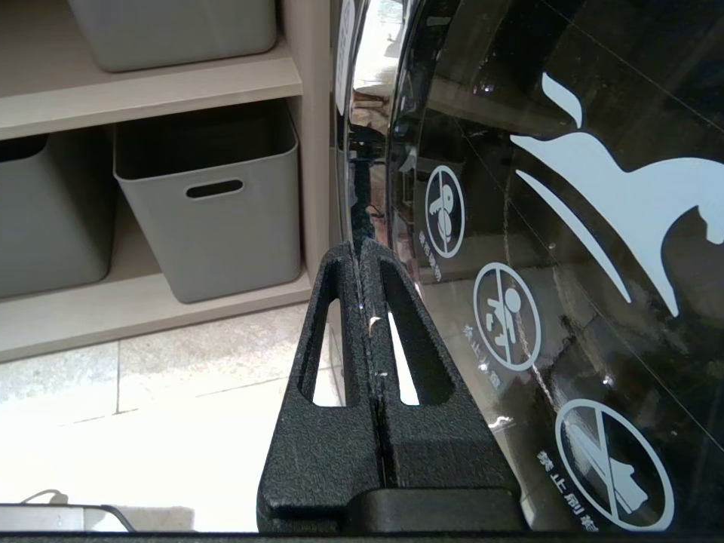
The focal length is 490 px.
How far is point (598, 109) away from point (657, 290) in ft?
0.202

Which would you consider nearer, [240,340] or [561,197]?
[561,197]

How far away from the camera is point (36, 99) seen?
0.556 metres

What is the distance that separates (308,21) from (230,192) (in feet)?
0.887

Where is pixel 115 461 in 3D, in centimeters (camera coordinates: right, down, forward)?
(-37.6, 28.9, 71.6)

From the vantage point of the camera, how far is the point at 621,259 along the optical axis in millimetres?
169

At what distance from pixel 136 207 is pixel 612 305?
642mm

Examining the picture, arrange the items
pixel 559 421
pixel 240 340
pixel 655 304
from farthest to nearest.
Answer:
pixel 240 340
pixel 559 421
pixel 655 304

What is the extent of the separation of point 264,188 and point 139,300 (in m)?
0.351

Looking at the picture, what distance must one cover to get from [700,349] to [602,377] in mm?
42

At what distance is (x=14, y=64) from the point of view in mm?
602

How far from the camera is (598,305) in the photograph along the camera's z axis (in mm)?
179

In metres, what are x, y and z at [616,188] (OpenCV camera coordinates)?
(0.081, -0.027, 0.164)

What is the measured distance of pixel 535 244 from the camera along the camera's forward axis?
21.4 centimetres

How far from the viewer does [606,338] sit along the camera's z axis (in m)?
0.182

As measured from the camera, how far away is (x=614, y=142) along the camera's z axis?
0.530ft

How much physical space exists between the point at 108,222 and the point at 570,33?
917 mm

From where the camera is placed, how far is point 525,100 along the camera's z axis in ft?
0.665

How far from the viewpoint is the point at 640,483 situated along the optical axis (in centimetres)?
18.5

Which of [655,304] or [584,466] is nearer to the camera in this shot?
[655,304]

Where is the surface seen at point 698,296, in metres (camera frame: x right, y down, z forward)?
(0.097, 0.007, 0.150)

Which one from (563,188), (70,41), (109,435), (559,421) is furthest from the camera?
(109,435)

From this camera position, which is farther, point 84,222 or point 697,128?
point 84,222
